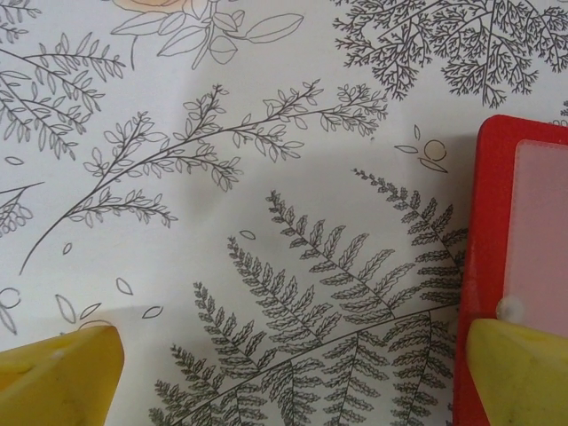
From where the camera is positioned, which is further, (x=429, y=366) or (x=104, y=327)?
(x=429, y=366)

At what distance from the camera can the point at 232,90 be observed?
0.377ft

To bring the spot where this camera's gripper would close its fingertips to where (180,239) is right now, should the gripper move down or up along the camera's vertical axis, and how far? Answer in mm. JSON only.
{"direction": "up", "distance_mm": 26}

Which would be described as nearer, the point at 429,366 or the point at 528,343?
the point at 528,343

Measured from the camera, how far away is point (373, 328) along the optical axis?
11.1 cm

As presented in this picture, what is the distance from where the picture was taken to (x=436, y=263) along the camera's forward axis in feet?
0.370

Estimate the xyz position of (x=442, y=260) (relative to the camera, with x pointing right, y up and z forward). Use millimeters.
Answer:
(51, -15, 113)

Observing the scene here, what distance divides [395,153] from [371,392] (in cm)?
7.8

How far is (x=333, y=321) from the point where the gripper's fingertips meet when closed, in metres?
0.022

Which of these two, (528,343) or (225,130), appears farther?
(225,130)

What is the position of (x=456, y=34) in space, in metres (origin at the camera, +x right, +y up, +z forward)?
(0.058, 0.062, 0.118)

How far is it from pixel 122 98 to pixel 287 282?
0.082 meters

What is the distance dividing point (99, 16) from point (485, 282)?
5.87 inches

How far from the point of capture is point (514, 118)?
0.333ft

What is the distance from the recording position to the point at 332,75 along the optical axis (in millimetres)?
116

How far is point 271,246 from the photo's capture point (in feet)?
0.367

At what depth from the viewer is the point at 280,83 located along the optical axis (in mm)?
115

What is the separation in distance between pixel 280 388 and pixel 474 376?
5.6cm

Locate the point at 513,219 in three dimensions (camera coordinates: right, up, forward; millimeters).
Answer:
(69, -2, 104)

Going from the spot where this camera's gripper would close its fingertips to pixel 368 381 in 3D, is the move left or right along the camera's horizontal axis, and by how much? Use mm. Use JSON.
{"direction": "right", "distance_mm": 24}

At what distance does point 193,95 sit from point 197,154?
0.020m

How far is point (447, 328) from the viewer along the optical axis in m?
0.112

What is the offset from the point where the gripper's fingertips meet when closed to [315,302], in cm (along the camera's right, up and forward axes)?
(0.7, 0.6, 1.7)

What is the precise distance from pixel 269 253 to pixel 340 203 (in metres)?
0.028

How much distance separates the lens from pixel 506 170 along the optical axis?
0.327 ft
